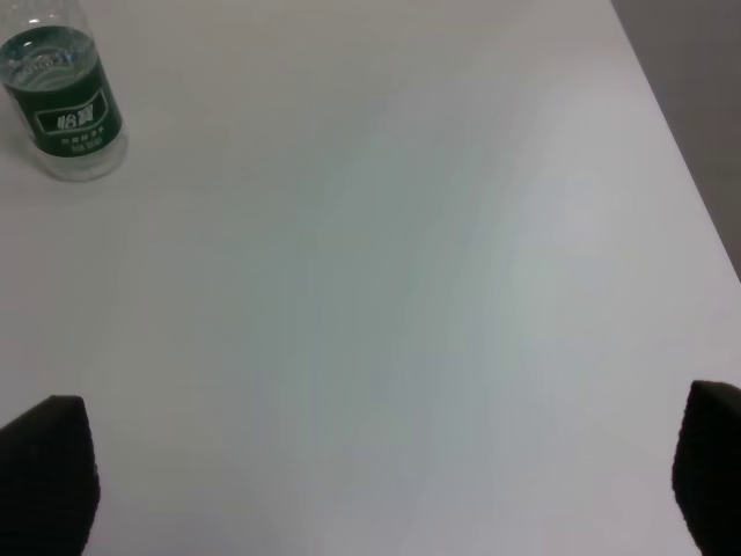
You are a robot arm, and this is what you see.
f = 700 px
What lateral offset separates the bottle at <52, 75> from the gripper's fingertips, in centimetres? left: 18.3 cm
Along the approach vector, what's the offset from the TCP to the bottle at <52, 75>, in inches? 12.5 in
